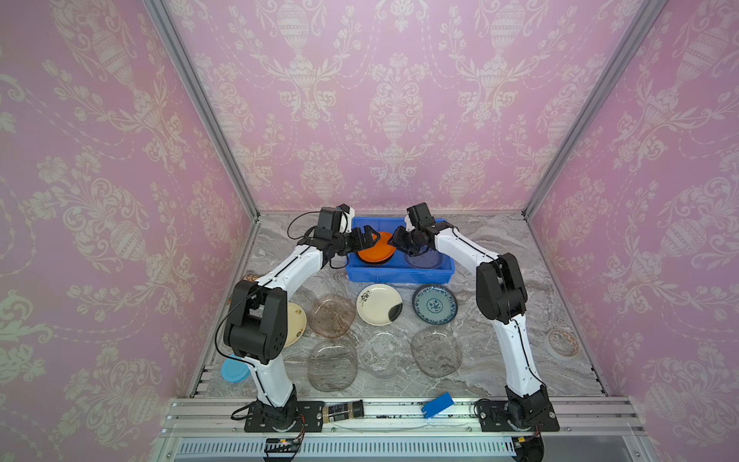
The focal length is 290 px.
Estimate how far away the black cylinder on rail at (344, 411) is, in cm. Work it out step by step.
Endpoints: (323, 415), (364, 407)
Actual size: about 10.7 cm
Apparent size = sqrt((364 - 323)^2 + (415 - 407)^2) = 42 px
Distance from the camera = focal length * actual size / apparent size = 290 * 10.7 / 42 = 73.9 cm
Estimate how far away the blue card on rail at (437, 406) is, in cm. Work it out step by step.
Endpoints: (422, 413), (452, 398)
Actual size: about 8.9 cm
Apparent size = sqrt((452 - 422)^2 + (413 - 398)^2) = 34 px
Distance from the camera = focal length * actual size / apparent size = 290 * 8.9 / 34 = 75.9 cm
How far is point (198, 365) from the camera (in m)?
0.89
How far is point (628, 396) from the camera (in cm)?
78.2
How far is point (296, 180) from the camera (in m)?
1.15
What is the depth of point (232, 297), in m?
0.50
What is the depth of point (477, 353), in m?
0.86
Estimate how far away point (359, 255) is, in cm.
105.8
